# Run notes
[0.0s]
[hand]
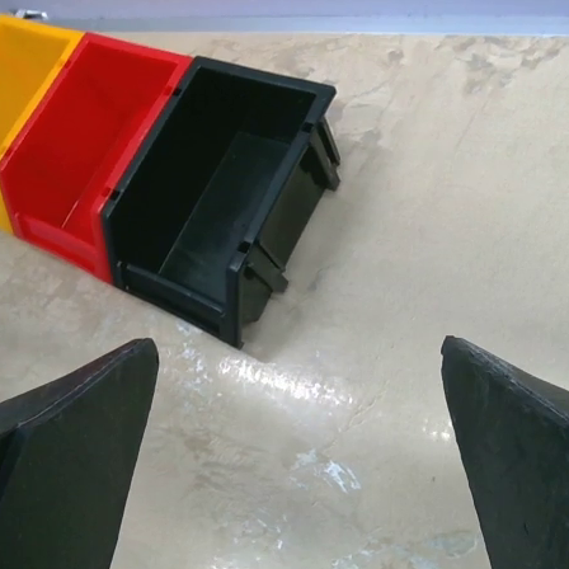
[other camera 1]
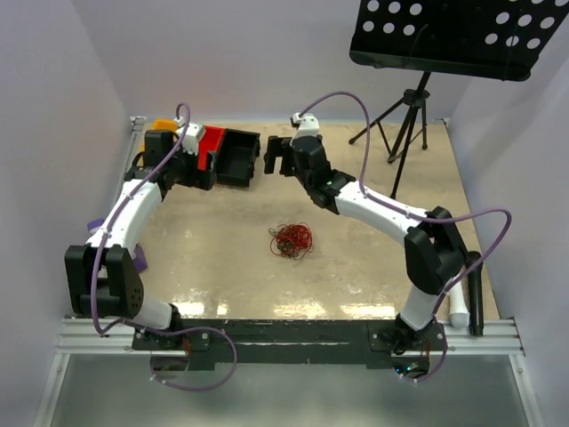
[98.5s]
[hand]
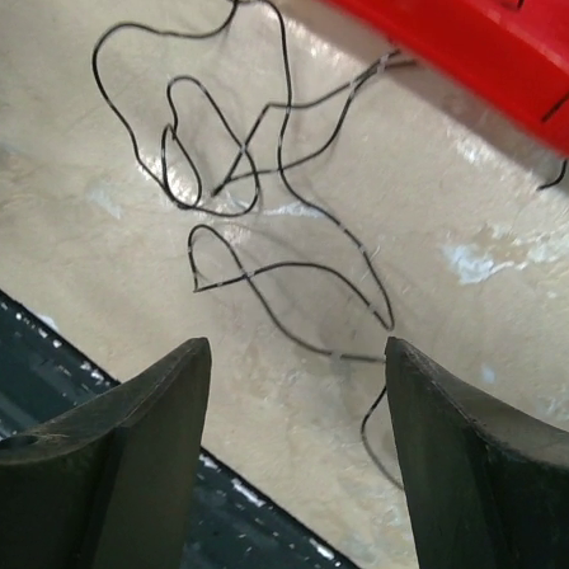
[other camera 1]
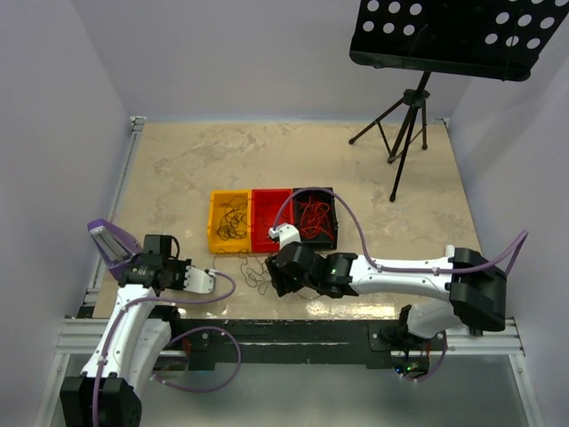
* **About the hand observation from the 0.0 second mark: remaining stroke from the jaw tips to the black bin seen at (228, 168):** 27 centimeters
